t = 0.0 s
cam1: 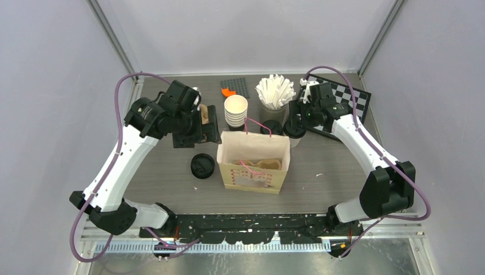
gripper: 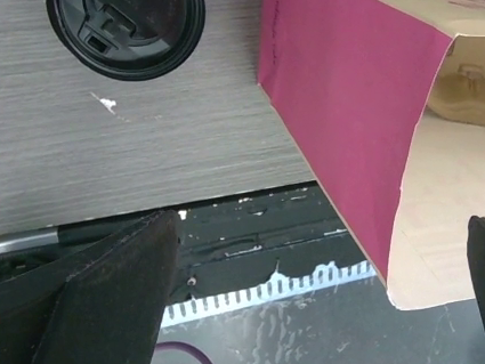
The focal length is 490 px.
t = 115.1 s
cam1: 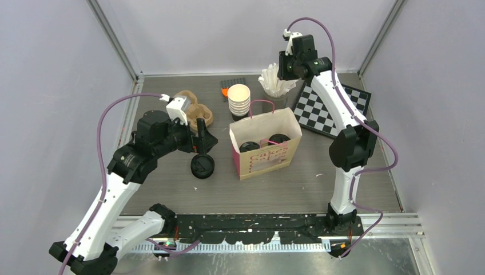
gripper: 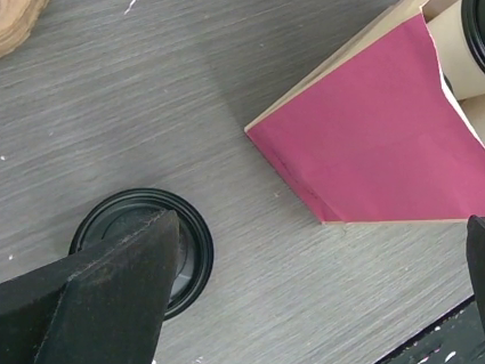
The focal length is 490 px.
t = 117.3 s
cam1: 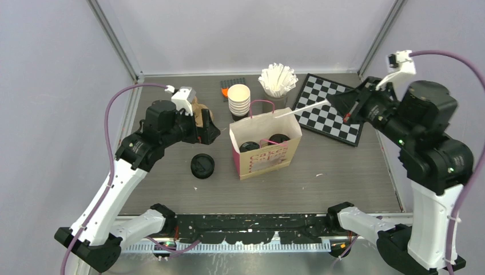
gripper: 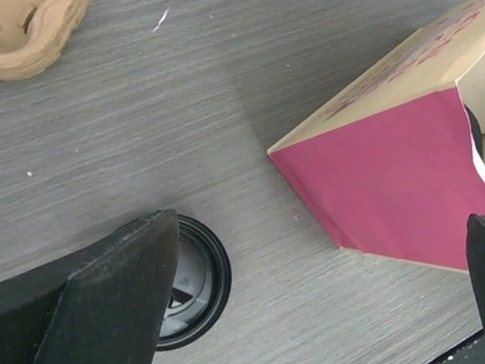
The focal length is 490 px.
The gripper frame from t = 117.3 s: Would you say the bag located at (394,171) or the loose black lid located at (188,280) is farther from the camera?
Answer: the loose black lid
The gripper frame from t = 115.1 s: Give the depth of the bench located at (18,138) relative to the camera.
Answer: 15.8 inches
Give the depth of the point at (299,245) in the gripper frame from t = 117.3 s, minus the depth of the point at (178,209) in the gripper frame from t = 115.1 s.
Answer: 2.5 inches
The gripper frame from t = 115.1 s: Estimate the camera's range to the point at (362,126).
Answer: 10.0 inches
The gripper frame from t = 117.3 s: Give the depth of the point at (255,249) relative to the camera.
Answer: 16.7 inches
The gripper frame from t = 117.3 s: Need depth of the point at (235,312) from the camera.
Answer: 16.5 inches
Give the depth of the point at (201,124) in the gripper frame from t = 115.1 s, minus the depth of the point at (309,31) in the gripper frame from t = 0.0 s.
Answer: 6.4 inches
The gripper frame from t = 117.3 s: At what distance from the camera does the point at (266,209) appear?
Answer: 16.9 inches
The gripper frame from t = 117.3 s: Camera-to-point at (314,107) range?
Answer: 17.5 inches
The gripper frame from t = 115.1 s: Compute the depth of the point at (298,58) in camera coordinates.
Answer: 17.9 inches
